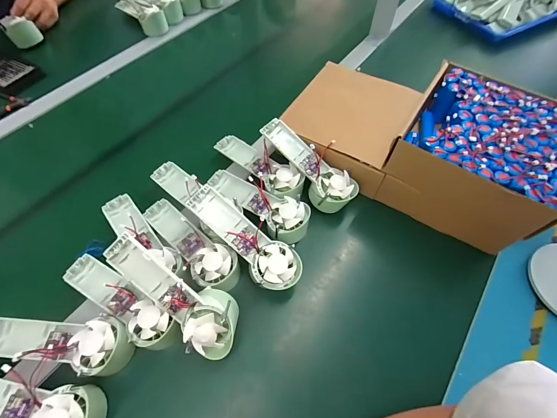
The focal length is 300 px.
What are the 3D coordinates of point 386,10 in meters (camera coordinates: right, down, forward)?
(0.269, -0.495, 0.747)

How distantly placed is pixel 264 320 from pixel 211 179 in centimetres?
23.0

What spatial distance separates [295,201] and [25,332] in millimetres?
385

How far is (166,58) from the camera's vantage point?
0.910 meters

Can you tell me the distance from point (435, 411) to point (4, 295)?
58.0 cm

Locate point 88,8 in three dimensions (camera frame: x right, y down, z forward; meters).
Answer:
(-0.562, -0.592, 0.882)

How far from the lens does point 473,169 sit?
0.362 meters

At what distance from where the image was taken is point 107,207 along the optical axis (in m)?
0.449

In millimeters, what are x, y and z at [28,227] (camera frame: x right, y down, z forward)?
(-392, 29, 469)

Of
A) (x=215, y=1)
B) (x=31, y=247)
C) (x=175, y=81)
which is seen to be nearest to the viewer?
(x=31, y=247)

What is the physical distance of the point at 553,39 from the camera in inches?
36.50

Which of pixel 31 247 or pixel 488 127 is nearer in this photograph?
pixel 488 127

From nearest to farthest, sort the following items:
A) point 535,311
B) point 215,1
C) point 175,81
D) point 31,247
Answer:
point 31,247 < point 215,1 < point 175,81 < point 535,311

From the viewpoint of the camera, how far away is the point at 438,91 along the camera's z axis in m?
0.470

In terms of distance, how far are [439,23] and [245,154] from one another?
0.725 meters

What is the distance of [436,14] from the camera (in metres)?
0.858

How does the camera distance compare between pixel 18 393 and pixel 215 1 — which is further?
pixel 215 1

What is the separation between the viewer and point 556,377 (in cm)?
23.5

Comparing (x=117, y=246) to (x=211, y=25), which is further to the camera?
(x=211, y=25)

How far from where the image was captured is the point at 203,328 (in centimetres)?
33.5

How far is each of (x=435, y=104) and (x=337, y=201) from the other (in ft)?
0.744

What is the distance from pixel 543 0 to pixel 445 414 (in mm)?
1101

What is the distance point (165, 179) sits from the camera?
0.481 metres
